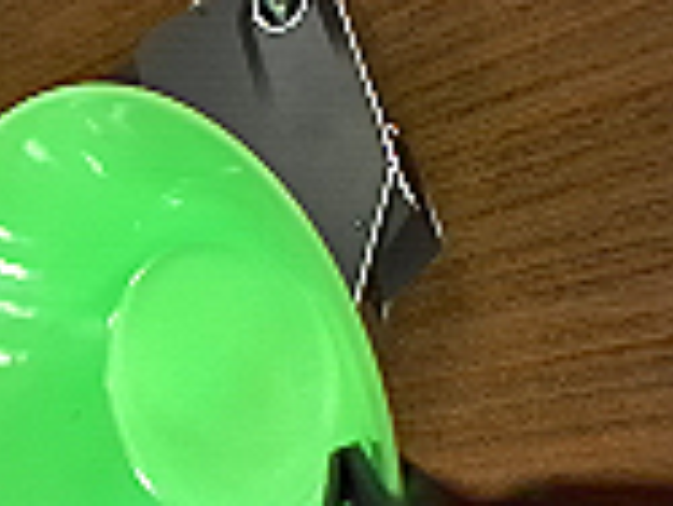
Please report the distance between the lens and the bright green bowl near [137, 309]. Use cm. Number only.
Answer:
17.9
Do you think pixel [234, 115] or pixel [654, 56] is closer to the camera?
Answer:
pixel [234, 115]
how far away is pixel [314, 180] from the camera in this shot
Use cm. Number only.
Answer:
46.6
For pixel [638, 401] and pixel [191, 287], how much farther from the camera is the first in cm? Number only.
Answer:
54.6
